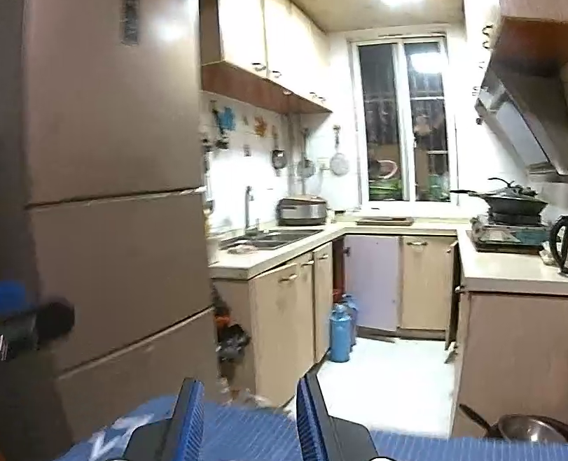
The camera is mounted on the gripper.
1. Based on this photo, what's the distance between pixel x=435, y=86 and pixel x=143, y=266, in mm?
2944
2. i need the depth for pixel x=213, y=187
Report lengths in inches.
95.5
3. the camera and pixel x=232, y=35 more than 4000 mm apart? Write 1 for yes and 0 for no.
0
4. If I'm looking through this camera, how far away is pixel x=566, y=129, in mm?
1654
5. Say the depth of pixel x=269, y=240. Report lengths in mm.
2349
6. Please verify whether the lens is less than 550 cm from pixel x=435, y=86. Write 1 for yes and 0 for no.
1
